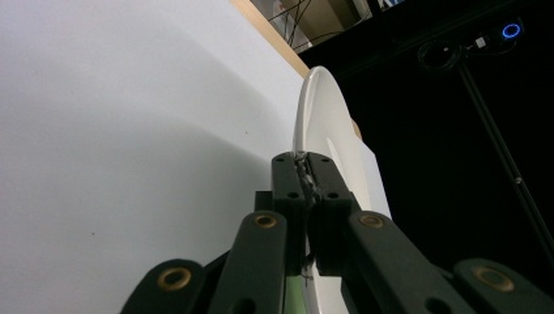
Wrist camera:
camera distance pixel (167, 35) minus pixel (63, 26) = 7 cm
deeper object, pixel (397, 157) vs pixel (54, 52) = pixel (397, 157)
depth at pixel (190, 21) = 24 cm
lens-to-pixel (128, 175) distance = 15 cm
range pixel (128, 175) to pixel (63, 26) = 9 cm
